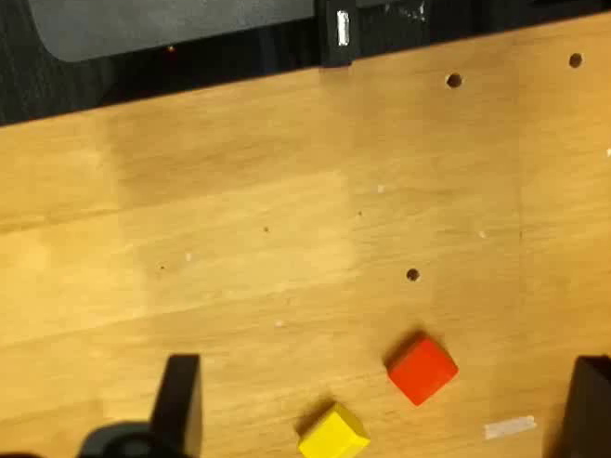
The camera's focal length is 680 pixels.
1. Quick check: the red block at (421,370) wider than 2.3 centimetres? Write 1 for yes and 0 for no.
1
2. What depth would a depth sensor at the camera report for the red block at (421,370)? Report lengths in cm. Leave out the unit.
49.1
